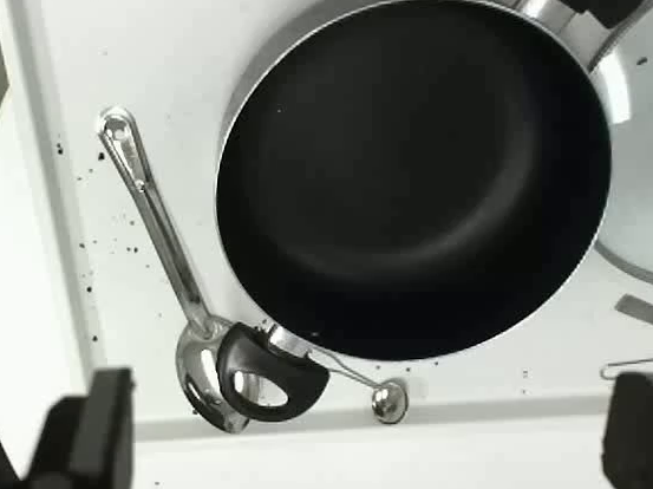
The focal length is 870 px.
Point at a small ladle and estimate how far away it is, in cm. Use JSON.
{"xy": [147, 199], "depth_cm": 67.9}
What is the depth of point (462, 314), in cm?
64.7
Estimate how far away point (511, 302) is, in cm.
62.2
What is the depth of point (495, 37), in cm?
58.9
